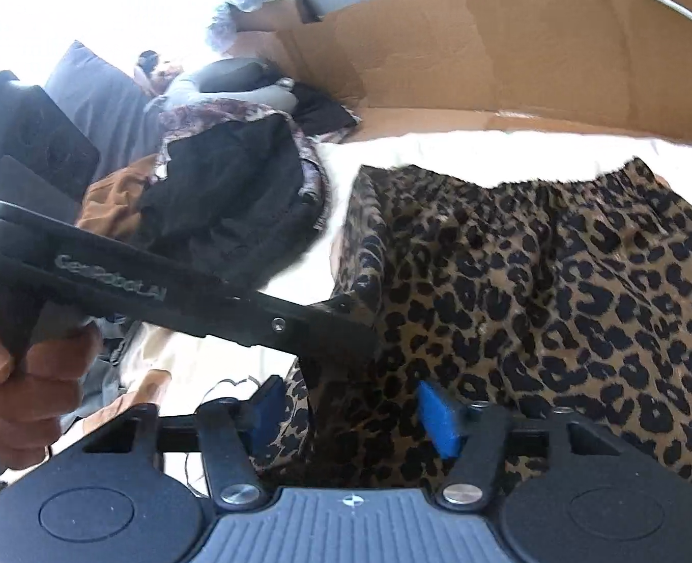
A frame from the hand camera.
Camera distance of the point at (540,351)? Give it in centimetres. Return JSON.
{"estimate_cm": 21.8}
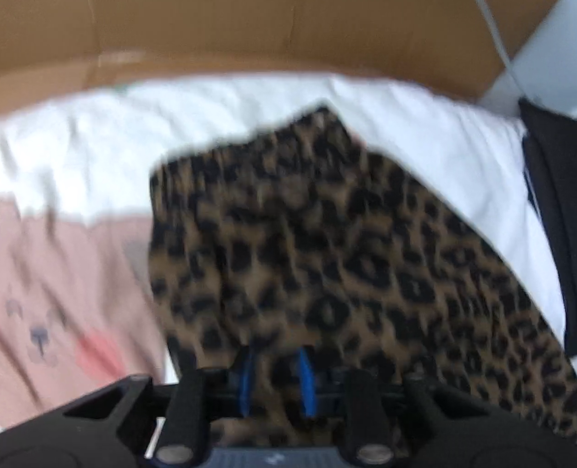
Camera distance of the point at (85,52)? Give it in centimetres. Return JSON.
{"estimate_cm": 28.4}
